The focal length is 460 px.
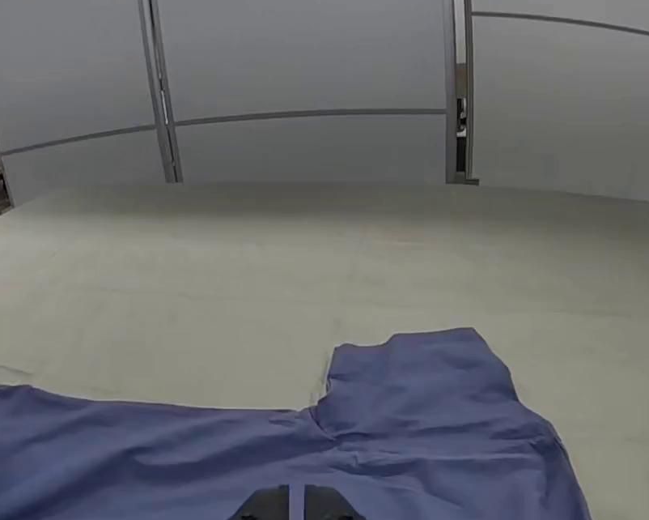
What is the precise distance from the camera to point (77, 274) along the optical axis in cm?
71.0

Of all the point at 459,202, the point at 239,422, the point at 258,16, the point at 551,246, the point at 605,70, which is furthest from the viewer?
the point at 258,16

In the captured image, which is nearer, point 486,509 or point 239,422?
point 486,509

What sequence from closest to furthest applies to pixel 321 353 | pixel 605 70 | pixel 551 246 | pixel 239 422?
1. pixel 239 422
2. pixel 321 353
3. pixel 551 246
4. pixel 605 70

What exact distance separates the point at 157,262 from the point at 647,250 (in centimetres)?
83.9

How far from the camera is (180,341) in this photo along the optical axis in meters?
0.52

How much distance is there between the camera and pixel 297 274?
0.65m

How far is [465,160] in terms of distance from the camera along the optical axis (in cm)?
140.9

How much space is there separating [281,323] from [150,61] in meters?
1.35

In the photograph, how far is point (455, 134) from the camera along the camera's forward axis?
139.0 cm

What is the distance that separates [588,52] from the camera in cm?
117.3

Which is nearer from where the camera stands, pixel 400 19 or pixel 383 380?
pixel 383 380

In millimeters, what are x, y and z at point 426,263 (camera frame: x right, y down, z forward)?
(148, 4, 664)

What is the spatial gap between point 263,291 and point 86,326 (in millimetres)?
248

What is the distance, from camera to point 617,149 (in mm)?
1265

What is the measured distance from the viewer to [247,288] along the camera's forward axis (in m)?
0.62

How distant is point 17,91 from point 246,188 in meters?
1.38

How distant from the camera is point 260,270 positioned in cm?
67.2

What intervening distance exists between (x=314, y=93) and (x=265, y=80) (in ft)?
0.55

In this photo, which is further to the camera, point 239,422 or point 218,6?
point 218,6

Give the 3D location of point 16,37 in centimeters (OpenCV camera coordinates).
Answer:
(-127.4, -98.0, 152.8)

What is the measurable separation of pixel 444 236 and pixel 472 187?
1.050 feet

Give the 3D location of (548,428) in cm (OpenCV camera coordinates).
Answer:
(19.6, 14.0, 35.1)
